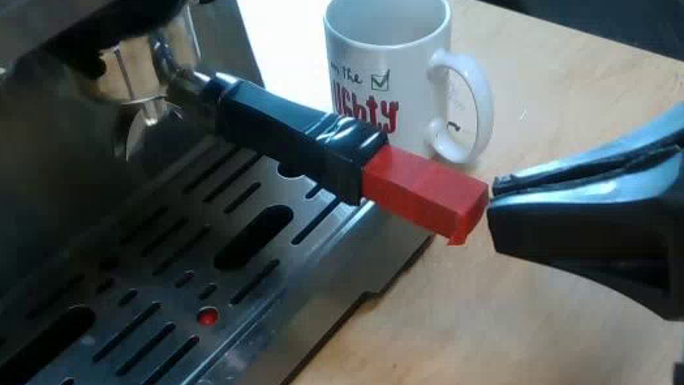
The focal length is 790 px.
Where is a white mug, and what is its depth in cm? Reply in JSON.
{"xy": [387, 28], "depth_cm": 53.9}
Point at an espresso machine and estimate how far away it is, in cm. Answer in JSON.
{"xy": [167, 269], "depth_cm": 41.0}
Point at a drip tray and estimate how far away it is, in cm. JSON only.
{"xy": [173, 321], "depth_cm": 38.8}
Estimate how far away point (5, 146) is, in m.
0.363
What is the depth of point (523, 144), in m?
0.561
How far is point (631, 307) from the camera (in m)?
0.461
